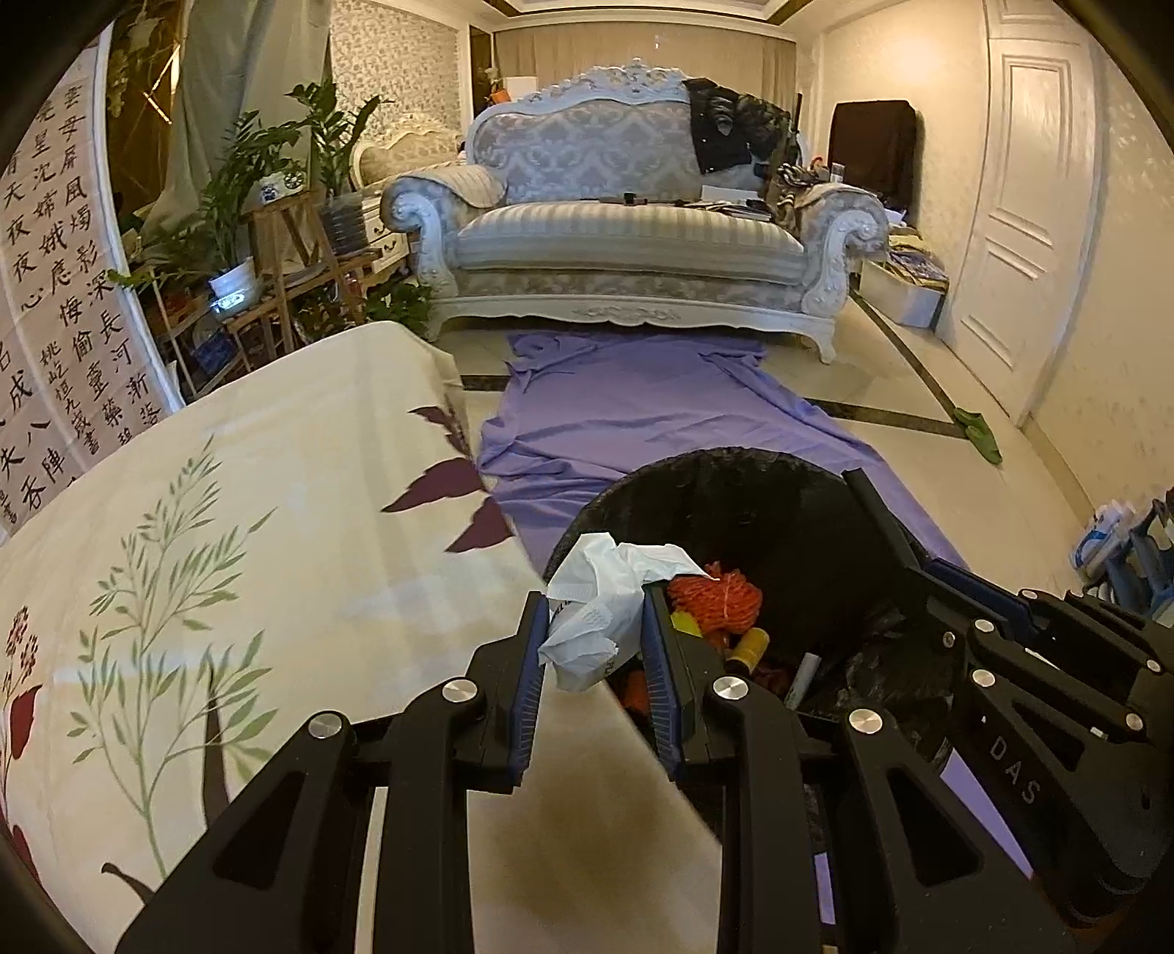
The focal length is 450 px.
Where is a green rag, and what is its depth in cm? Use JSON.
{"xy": [976, 425], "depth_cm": 126.7}
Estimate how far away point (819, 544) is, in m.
0.315
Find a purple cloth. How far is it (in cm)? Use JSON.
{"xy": [593, 409], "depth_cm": 130.0}
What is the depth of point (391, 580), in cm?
16.8
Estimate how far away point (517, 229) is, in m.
1.351
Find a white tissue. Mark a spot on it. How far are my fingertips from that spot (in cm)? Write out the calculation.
Where the fingertips would meet: pixel (592, 610), depth ≈ 13.1 cm
White tissue: pixel (601, 577), depth ≈ 10.6 cm
Ahead = object depth − fingertip depth = 10.6 − 13.1 = -2.5 cm
Right of the fingertips ≈ 0.2 cm
Down from the fingertips ≈ -1.5 cm
Total distance = √(ahead² + right² + down²) = √((-2.5)² + 0.2² + (-1.5)²) = 2.9 cm
